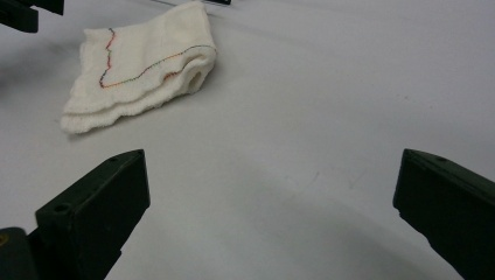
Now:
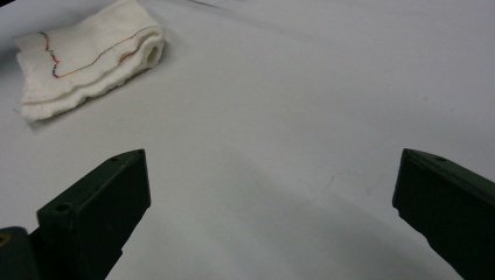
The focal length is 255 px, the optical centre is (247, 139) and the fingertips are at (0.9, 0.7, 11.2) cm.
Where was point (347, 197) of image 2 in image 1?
[331, 191]
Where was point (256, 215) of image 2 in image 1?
[246, 210]
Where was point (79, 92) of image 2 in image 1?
[118, 110]
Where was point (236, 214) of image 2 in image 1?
[228, 210]
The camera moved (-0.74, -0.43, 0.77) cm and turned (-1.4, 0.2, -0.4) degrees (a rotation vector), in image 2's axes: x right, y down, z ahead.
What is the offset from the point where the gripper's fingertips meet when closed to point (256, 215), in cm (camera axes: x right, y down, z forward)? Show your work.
In image 1: (246, 210)
Lens distortion: small
Corrected for the turn = (246, 210) rotated by (1.4, -0.2, 0.4) degrees = (245, 203)
Disparity in y = 203 - 215 = -12 px
Pixels from centre = 203 - 139 = 64 px
Depth = (focal length * move down - pixels from centre * move ahead) / disparity = (255 * (-0.43) - 64 * 0.77) / (-12) = (-109.65 - 49.28) / (-12) = -158.93 / (-12) = 13.2 cm
Right of the camera = (x - centre x) * depth / focal length = (256 - 247) * 13.2 / 255 = 0.5 cm
Down from the camera = (y - centre y) * depth / focal length = (215 - 139) * 13.2 / 255 = 3.9 cm
Offset = (right, down, depth) - fingertips = (0.5, 3.9, 13.2) - (0.9, 0.7, 11.2) = (-0.4, 3.2, 2.0) cm
Between the fingers? no
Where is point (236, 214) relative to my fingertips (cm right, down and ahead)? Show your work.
In image 1: (228, 210)
Lens distortion: small
Corrected for the turn = (228, 210) rotated by (1.4, -0.2, 0.4) degrees = (227, 203)
Disparity in y = 203 - 214 = -11 px
Pixels from centre = 203 - 139 = 64 px
Depth = (focal length * move down - pixels from centre * move ahead) / disparity = (255 * (-0.43) - 64 * 0.77) / (-11) = (-109.65 - 49.28) / (-11) = -158.93 / (-11) = 14.4 cm
Right of the camera = (x - centre x) * depth / focal length = (236 - 247) * 14.4 / 255 = -0.6 cm
Down from the camera = (y - centre y) * depth / focal length = (214 - 139) * 14.4 / 255 = 4.2 cm
Offset = (right, down, depth) - fingertips = (-0.6, 4.2, 14.4) - (0.9, 0.7, 11.2) = (-1.5, 3.5, 3.2) cm
Between the fingers? no
